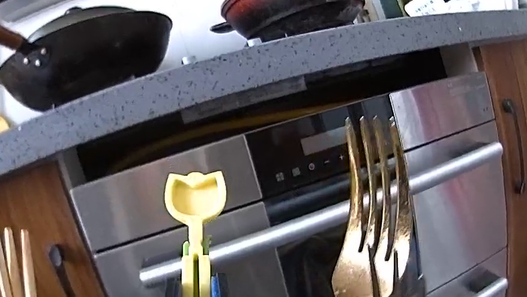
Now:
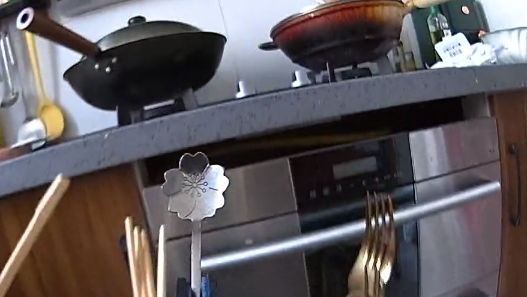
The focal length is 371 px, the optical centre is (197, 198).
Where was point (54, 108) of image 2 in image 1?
[0, 120]
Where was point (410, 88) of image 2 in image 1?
[384, 38]
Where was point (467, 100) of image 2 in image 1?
[450, 53]
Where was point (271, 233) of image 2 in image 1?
[234, 228]
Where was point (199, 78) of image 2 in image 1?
[144, 66]
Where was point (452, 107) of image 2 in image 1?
[435, 63]
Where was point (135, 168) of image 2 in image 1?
[61, 165]
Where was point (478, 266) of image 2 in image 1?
[484, 243]
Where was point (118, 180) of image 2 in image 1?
[43, 182]
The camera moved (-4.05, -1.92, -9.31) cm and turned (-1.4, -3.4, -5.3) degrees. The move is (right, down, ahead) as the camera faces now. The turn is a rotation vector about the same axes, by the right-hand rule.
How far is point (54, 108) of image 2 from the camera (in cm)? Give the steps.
Match in image 1: (0, 120)
Lens distortion: too large to triangulate
Depth by eye ≈ 99.3 cm
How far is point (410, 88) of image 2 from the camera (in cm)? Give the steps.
Match in image 1: (384, 38)
Lens distortion: too large to triangulate
Depth by eye ≈ 43.3 cm
